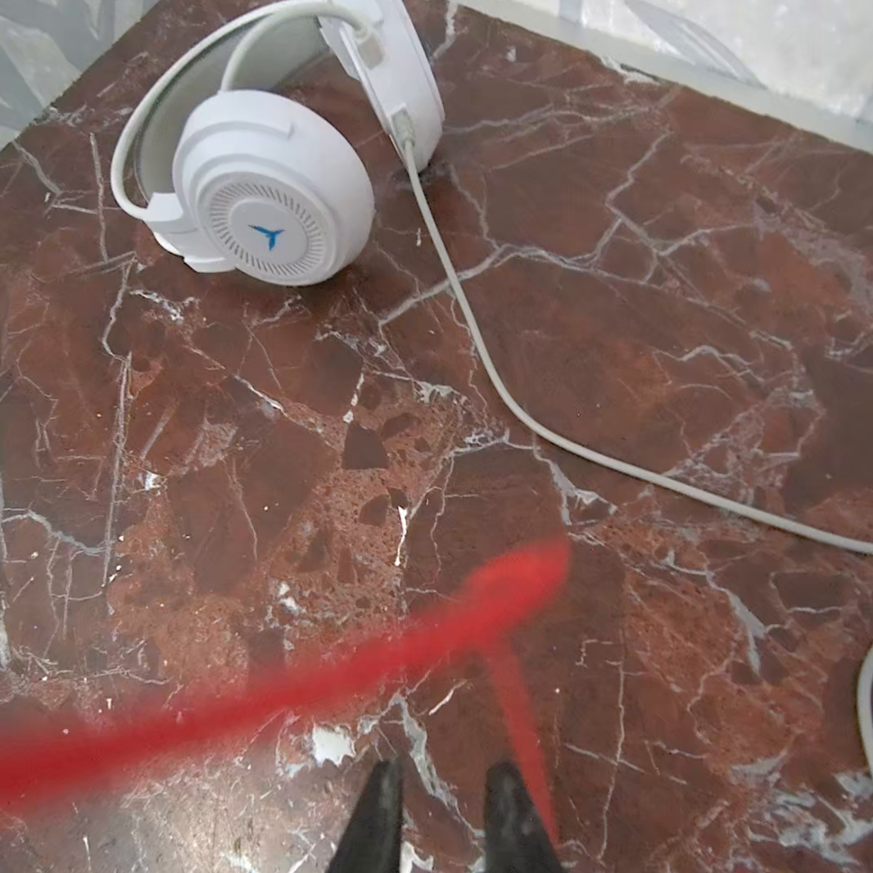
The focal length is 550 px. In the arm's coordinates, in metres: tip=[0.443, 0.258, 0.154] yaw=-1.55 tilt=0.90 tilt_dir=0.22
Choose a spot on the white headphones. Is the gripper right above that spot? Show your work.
White headphones: pixel (267, 205)
Where the gripper would land: (520, 752)
Error right in the image ≈ -0.099 m
Error up in the image ≈ 0.226 m
Image right, in the arm's axes = (cos(yaw), sin(yaw)) = (cos(-1.55), sin(-1.55)) = (0.021, -1.000)
Image up, in the arm's axes = (-sin(yaw), cos(yaw)) = (1.000, 0.021)
Move = error right × image right + error up × image up = -0.099 × (0.021, -1.000) + 0.226 × (1.000, 0.021) = (0.224, 0.104) m
Goal = tip + move = (0.443, 0.258) + (0.224, 0.104) = (0.667, 0.362) m
Distance to move = √(0.224² + 0.104²) = 0.247 m
Lined up (within 0.02 m)? 0.247 ≥ 0.02, so no
